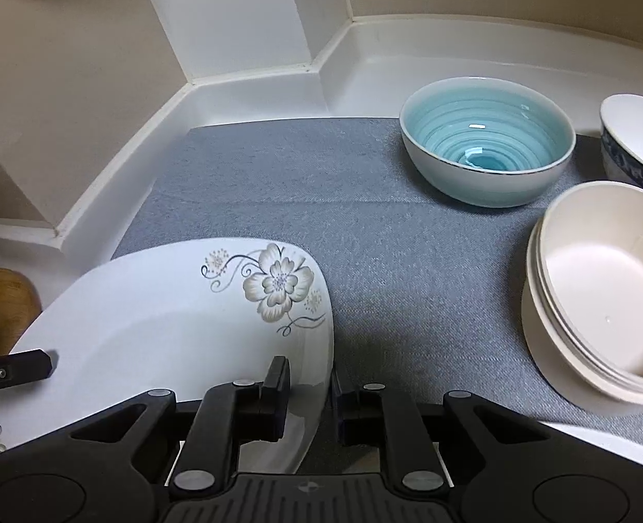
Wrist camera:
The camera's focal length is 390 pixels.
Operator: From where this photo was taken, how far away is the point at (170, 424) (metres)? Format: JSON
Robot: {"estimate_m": 0.077}
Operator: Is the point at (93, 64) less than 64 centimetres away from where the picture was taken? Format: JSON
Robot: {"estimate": true}
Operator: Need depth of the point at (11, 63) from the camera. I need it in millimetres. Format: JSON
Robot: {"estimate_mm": 188}
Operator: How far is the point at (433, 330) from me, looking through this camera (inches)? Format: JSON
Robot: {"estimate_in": 7.9}
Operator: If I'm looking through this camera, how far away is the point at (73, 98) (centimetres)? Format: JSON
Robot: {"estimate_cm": 25.1}
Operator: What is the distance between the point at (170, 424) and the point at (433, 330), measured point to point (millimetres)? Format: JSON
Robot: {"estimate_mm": 154}
